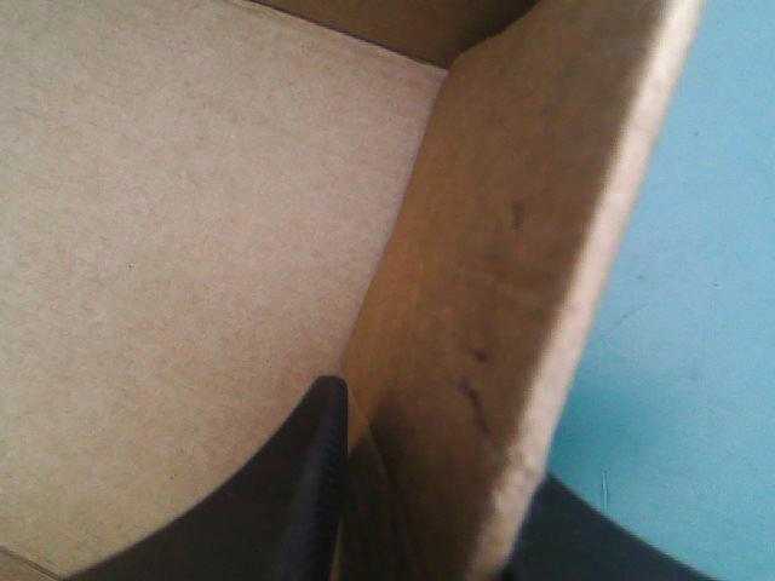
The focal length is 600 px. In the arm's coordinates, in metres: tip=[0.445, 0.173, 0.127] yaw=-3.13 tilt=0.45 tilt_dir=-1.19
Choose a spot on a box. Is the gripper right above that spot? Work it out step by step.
Box: pixel (262, 199)
Where the gripper would land: (413, 392)
Offset right in the picture ≈ -0.041 m
Offset up in the picture ≈ 0.050 m
Picture right, in the arm's axes = (cos(yaw), sin(yaw)) = (cos(-3.13), sin(-3.13)) = (-1.000, -0.012)
Picture up, in the arm's axes = (-sin(yaw), cos(yaw)) = (0.012, -1.000)
Move = offset right × picture right + offset up × picture up = -0.041 × (-1.000, -0.012) + 0.050 × (0.012, -1.000) = (0.042, -0.050) m
Target = tip + move = (0.445, 0.173) + (0.042, -0.050) = (0.487, 0.123) m
Length of the move = √(0.042² + (-0.050)²) = 0.065 m
Lined up (within 0.02 m)? 0.065 ≥ 0.02, so no
